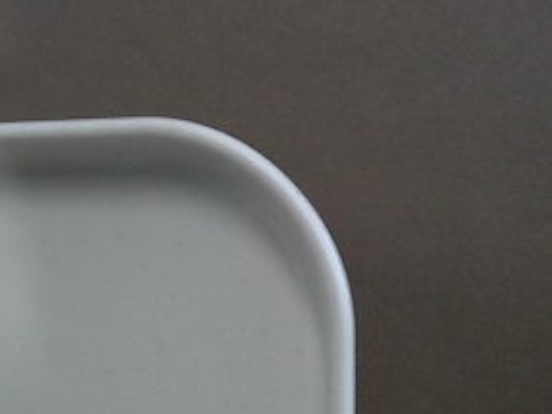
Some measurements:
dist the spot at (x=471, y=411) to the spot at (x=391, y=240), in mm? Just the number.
36
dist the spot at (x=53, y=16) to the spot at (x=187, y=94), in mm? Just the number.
35
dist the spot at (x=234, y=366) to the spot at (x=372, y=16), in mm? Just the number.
73
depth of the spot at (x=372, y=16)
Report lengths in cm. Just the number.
17.8
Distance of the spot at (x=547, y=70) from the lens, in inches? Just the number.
6.7
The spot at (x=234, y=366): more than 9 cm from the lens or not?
Yes.
